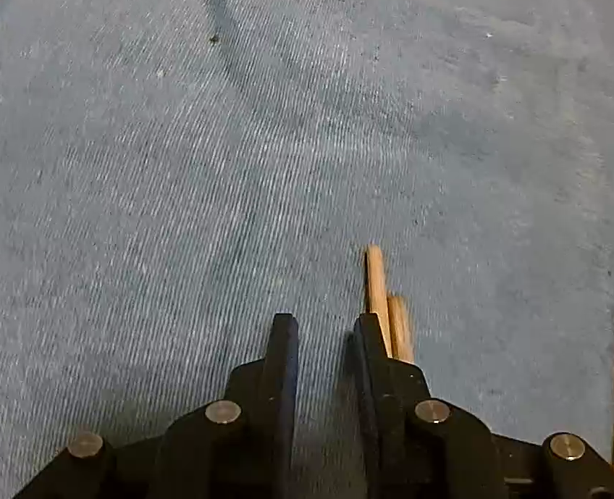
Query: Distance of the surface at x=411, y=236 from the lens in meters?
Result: 0.152m
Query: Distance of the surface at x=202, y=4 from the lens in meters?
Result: 0.164m
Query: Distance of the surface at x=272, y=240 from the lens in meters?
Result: 0.139m
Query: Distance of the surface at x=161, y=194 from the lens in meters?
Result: 0.136m
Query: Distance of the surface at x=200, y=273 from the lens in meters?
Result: 0.131m
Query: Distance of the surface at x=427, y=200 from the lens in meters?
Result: 0.159m
